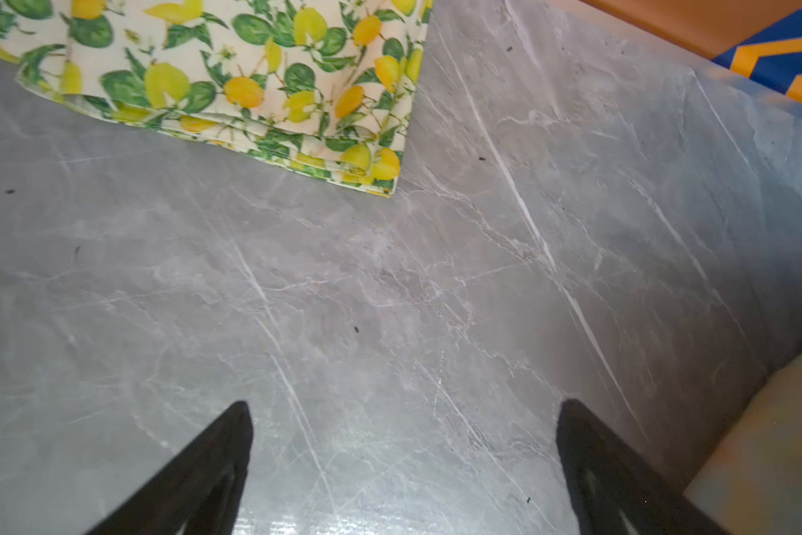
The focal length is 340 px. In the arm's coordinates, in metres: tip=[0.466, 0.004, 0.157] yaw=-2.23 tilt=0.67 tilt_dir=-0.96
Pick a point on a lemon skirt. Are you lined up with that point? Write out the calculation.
Lemon skirt: at (243, 40)
Going straight down, the gripper lands at: (357, 344)
Gap right in the image ~ -0.078 m
Gap up in the image ~ 0.180 m
Image right, in the arm's axes = (cos(yaw), sin(yaw)) = (cos(-2.23), sin(-2.23)) = (-0.612, -0.790)
Image up, in the arm's axes = (-sin(yaw), cos(yaw)) = (0.790, -0.612)
Move = gap right * image right + gap up * image up = -0.078 * (-0.612, -0.790) + 0.180 * (0.790, -0.612) = (0.190, -0.049) m
Target = tip + move = (0.466, 0.004) + (0.190, -0.049) = (0.656, -0.045) m
Distance to move = sqrt(0.190**2 + (-0.049)**2) = 0.196 m
Lined up (within 0.02 m)? 0.196 >= 0.02, so no
